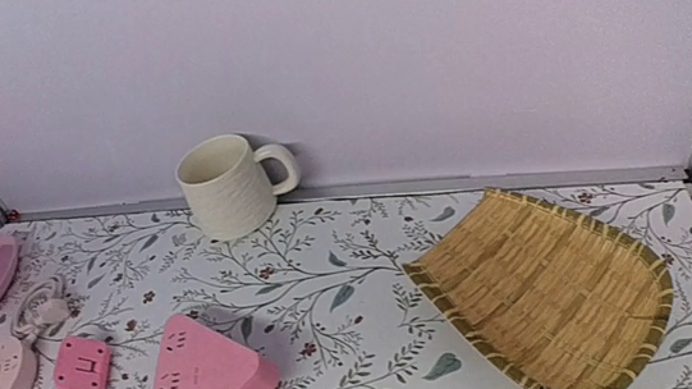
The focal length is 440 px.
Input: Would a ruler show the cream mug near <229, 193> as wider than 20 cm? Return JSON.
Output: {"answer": false}
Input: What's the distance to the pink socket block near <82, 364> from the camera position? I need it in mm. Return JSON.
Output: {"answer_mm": 377}
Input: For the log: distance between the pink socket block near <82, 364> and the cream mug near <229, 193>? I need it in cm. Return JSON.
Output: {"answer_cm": 24.0}
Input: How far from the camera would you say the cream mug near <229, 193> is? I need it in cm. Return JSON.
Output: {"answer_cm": 45.0}
